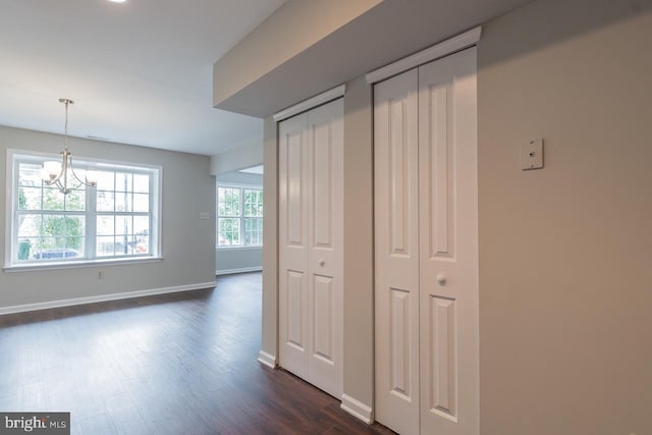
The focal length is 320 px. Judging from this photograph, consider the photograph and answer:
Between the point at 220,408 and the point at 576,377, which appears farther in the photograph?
the point at 220,408

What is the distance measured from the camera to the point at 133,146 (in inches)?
218

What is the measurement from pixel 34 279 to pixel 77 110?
8.78 feet

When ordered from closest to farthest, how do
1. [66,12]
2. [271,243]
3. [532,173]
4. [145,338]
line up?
1. [532,173]
2. [66,12]
3. [271,243]
4. [145,338]

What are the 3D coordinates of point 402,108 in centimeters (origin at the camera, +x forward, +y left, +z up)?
(193, -46, 65)

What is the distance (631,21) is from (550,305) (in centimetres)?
112

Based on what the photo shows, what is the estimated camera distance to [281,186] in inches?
112

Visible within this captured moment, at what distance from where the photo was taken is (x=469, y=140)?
5.32 feet

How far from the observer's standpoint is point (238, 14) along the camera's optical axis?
203 cm

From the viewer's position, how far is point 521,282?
144 centimetres

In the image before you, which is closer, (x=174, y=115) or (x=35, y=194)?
(x=174, y=115)

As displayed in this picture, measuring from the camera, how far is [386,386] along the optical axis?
1.98m

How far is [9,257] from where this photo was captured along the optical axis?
4516 millimetres

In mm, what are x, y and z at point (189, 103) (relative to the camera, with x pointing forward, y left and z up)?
(3527, 1494, 1253)

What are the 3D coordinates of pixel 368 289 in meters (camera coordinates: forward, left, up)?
(2.09, -0.27, -0.47)

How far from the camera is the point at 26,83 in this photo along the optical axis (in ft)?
9.85

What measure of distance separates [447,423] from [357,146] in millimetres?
1687

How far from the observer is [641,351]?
3.77ft

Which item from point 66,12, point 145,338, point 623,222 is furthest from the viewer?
point 145,338

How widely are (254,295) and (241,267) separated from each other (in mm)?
2701

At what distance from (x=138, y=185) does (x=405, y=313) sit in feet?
18.4

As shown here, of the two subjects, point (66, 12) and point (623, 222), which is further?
point (66, 12)

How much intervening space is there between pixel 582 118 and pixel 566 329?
2.80 feet
